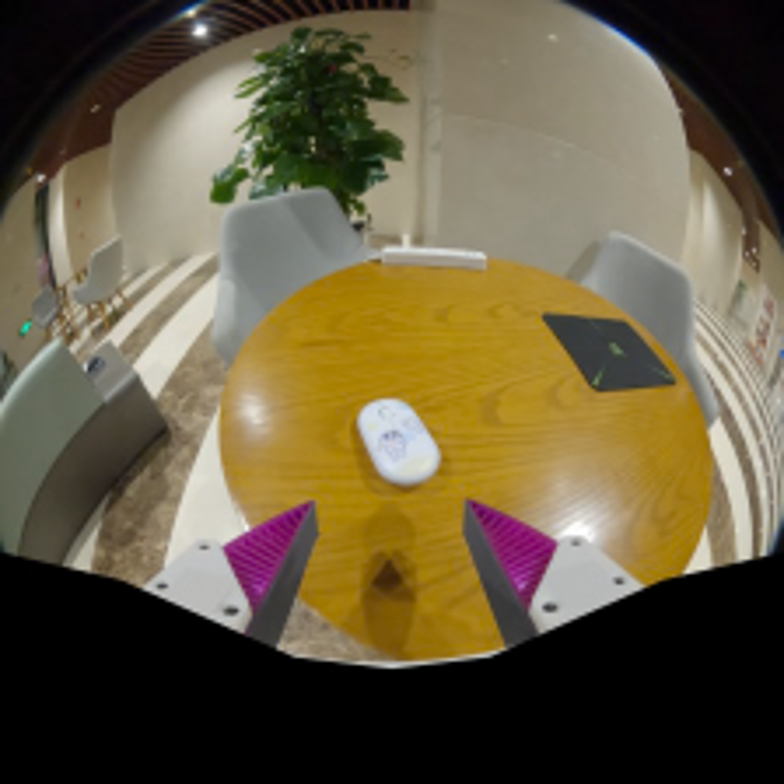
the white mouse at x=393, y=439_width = 5.5 cm
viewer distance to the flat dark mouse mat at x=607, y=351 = 41.9 cm
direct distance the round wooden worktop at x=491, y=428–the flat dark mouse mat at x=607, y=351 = 29.5 cm
